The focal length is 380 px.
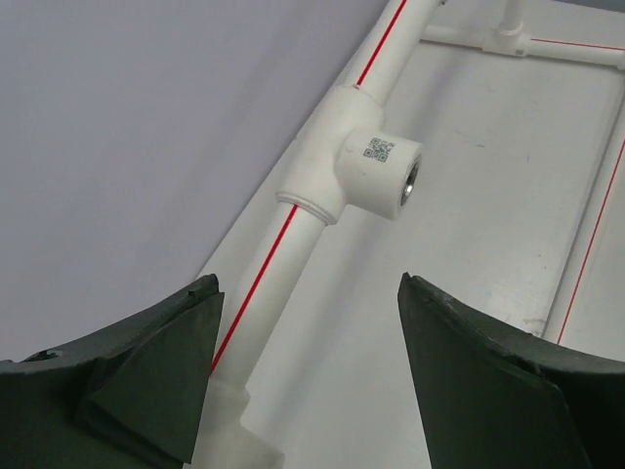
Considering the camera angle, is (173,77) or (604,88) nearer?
(173,77)

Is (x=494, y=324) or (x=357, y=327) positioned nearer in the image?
(x=494, y=324)

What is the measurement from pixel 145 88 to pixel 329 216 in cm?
35.8

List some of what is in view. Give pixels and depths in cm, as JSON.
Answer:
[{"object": "tee socket", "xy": [377, 175], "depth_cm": 16.6}]

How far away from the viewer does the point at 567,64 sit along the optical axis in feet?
1.889

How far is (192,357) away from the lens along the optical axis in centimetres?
11.6

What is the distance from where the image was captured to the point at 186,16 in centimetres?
42.6

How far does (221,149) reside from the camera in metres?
0.564

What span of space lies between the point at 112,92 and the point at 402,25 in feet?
1.093

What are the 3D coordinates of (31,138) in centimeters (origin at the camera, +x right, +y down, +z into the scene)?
(-26.8, -9.7, 35.9)

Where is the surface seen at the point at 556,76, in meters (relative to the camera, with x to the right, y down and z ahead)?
(0.367, -0.249, 0.576)

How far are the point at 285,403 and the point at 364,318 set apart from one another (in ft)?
0.529

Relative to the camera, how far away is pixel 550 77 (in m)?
0.578

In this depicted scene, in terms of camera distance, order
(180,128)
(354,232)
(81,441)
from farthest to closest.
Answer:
(354,232) → (180,128) → (81,441)

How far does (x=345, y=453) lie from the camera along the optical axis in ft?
1.601

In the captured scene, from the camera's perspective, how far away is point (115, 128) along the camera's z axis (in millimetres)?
420

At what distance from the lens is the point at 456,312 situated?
0.103 meters

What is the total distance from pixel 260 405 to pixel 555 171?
0.528 meters
